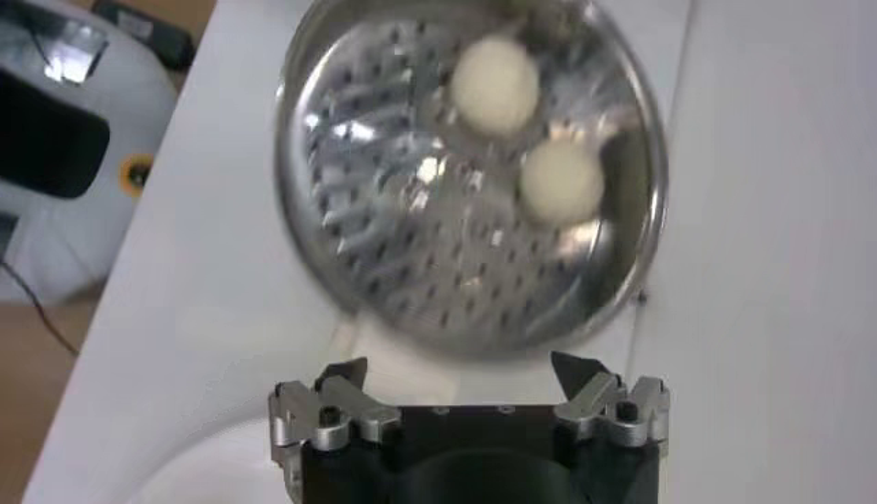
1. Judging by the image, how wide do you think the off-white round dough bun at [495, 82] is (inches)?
2.9 inches.
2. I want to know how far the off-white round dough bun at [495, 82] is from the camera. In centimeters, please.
34.5 centimeters.
